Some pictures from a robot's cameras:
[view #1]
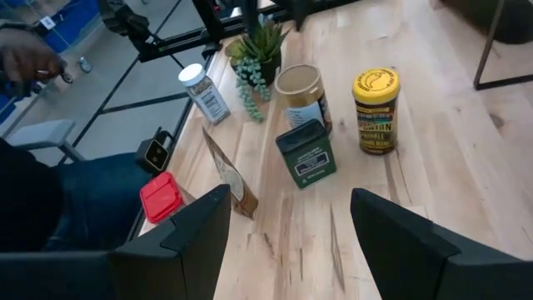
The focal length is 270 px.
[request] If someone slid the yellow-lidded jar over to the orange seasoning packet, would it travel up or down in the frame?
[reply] Down
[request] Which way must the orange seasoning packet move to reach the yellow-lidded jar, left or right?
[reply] Right
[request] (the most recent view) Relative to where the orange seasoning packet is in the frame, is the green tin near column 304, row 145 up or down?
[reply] Up
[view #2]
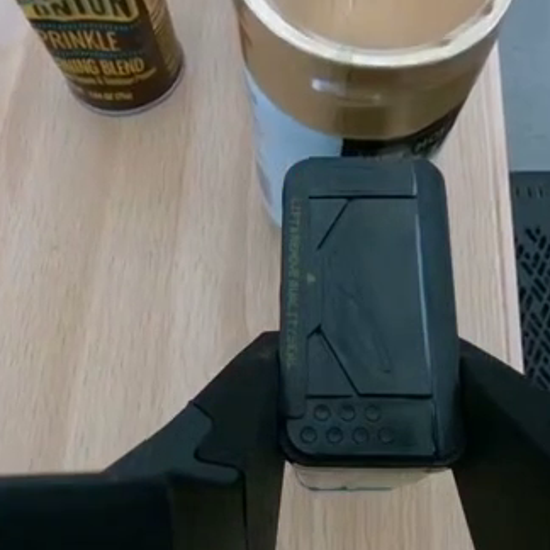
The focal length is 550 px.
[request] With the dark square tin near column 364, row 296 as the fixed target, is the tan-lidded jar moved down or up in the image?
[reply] Down
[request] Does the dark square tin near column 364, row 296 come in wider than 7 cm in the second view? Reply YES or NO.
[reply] NO
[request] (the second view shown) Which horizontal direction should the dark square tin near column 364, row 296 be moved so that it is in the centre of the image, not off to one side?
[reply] Left
